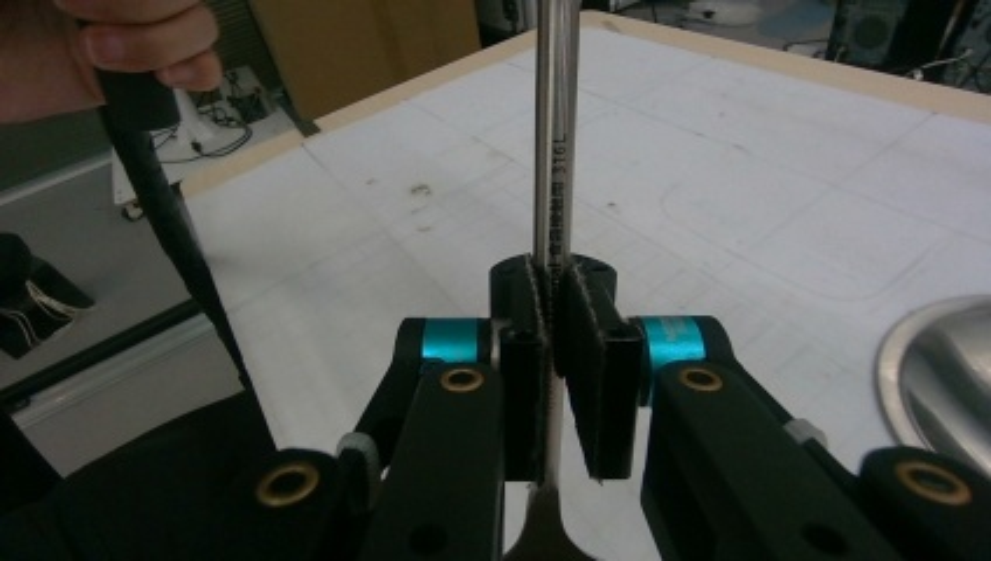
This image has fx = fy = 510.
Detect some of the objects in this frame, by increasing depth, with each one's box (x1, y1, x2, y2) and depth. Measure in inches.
1. silver metal bowl: [876, 297, 991, 477], 9.0 in
2. cardboard box: [252, 0, 479, 119], 69.4 in

